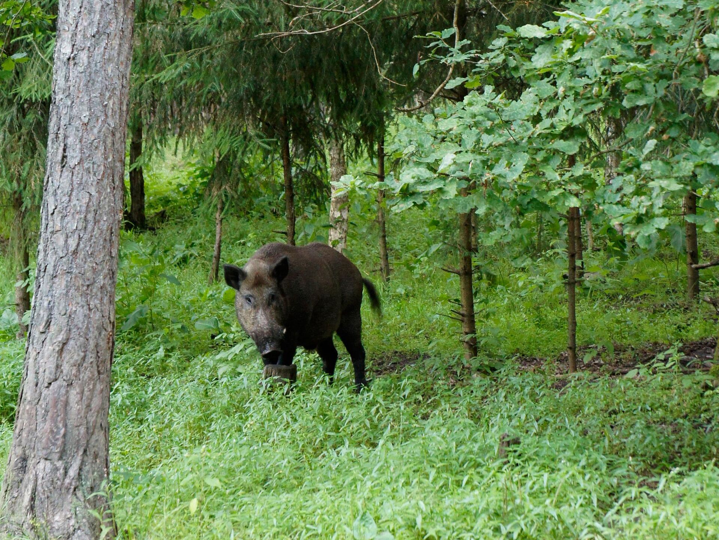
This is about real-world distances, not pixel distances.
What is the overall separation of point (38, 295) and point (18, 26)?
679cm

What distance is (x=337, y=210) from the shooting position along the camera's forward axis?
18.0m

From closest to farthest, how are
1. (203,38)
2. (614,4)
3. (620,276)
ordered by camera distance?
(614,4) < (203,38) < (620,276)

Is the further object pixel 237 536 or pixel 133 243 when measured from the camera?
pixel 133 243

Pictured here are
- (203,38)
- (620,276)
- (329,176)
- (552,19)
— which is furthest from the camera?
(329,176)

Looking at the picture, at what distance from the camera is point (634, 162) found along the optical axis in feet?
25.7

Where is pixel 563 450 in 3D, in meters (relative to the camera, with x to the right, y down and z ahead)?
(1.42, 1.25, 9.55)

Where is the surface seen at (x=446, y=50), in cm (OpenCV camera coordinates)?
(107, -271, 1697)

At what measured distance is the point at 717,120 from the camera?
34.5ft

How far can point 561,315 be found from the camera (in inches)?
802

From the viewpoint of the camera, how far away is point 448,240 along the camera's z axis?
59.3ft

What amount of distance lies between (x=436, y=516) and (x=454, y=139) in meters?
2.81

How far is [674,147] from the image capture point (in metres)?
8.53

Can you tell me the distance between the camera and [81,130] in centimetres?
838

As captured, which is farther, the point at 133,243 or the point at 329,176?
the point at 329,176

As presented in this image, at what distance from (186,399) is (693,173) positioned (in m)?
6.84

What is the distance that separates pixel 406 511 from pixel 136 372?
925cm

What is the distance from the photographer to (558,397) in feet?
41.3

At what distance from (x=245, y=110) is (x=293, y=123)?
1.48 meters

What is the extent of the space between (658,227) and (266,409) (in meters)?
5.91

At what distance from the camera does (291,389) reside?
14164mm

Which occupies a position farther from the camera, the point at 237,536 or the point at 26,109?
the point at 26,109

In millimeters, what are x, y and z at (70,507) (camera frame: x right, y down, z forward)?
(-1693, 1394, 8039)
